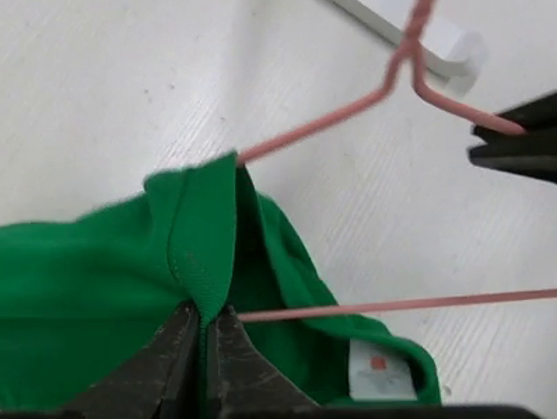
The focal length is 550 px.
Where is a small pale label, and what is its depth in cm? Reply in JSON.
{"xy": [378, 372], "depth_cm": 27.8}
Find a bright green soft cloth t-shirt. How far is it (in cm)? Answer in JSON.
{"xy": [42, 306], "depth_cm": 19.2}
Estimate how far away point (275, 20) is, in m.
0.417
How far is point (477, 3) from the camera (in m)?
0.427
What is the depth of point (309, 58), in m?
0.413
